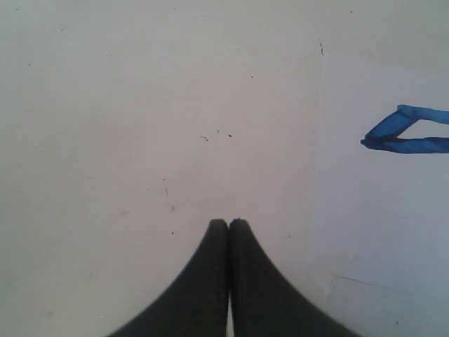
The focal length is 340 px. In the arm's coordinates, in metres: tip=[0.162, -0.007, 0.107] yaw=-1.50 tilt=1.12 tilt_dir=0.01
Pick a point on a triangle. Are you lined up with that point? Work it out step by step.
Triangle: at (410, 134)
Where the gripper would land if lowered straight down: below the picture
Error right in the picture ≈ 0.201 m
Error up in the picture ≈ 0.195 m
Picture right, in the arm's axes = (cos(yaw), sin(yaw)) = (cos(-1.50), sin(-1.50)) = (0.071, -0.997)
Picture up, in the arm's axes = (-sin(yaw), cos(yaw)) = (0.997, 0.071)
Move = error right × picture right + error up × picture up = 0.201 × (0.071, -0.997) + 0.195 × (0.997, 0.071) = (0.209, -0.187) m
Goal = tip + move = (0.162, -0.007) + (0.209, -0.187) = (0.371, -0.194) m
Length of the move = √(0.209² + (-0.187)²) = 0.280 m
Lined up (within 0.02 m)? 0.280 ≥ 0.02, so no
